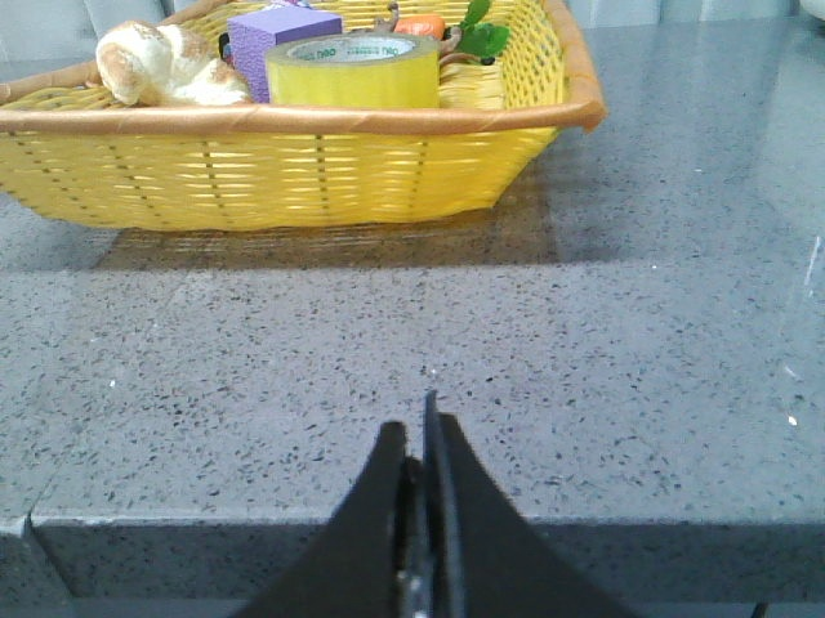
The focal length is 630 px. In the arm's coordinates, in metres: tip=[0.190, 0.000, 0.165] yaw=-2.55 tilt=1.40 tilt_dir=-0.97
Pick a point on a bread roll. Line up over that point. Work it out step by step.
Bread roll: at (161, 66)
Going straight down, the gripper lands: below the picture
Error right in the picture ≈ -0.155 m
Error up in the picture ≈ 0.326 m
Picture right, in the arm's axes = (cos(yaw), sin(yaw)) = (cos(-2.55), sin(-2.55)) = (-0.830, -0.558)
Picture up, in the arm's axes = (-sin(yaw), cos(yaw)) = (0.558, -0.830)
Move = error right × picture right + error up × picture up = -0.155 × (-0.830, -0.558) + 0.326 × (0.558, -0.830) = (0.311, -0.184) m
Goal = tip + move = (0.190, 0.000) + (0.311, -0.184) = (0.501, -0.184) m
Distance to move = √(0.311² + (-0.184)²) = 0.361 m
Lined up already (within 0.02 m)? 0.361 ≥ 0.02, so no
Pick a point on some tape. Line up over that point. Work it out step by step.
Tape: at (361, 71)
Going straight down, the gripper lands: below the picture
Error right in the picture ≈ -0.030 m
Error up in the picture ≈ 0.291 m
Picture right, in the arm's axes = (cos(yaw), sin(yaw)) = (cos(-2.55), sin(-2.55)) = (-0.830, -0.558)
Picture up, in the arm's axes = (-sin(yaw), cos(yaw)) = (0.558, -0.830)
Move = error right × picture right + error up × picture up = -0.030 × (-0.830, -0.558) + 0.291 × (0.558, -0.830) = (0.187, -0.225) m
Goal = tip + move = (0.190, 0.000) + (0.187, -0.225) = (0.377, -0.225) m
Distance to move = √(0.187² + (-0.225)²) = 0.293 m
Lined up already (within 0.02 m)? 0.293 ≥ 0.02, so no
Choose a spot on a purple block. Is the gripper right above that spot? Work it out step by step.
Purple block: at (279, 37)
Going straight down, the gripper lands: below the picture
Error right in the picture ≈ -0.089 m
Error up in the picture ≈ 0.372 m
Picture right, in the arm's axes = (cos(yaw), sin(yaw)) = (cos(-2.55), sin(-2.55)) = (-0.830, -0.558)
Picture up, in the arm's axes = (-sin(yaw), cos(yaw)) = (0.558, -0.830)
Move = error right × picture right + error up × picture up = -0.089 × (-0.830, -0.558) + 0.372 × (0.558, -0.830) = (0.281, -0.259) m
Goal = tip + move = (0.190, 0.000) + (0.281, -0.259) = (0.471, -0.259) m
Distance to move = √(0.281² + (-0.259)²) = 0.382 m
Lined up (within 0.02 m)? 0.382 ≥ 0.02, so no
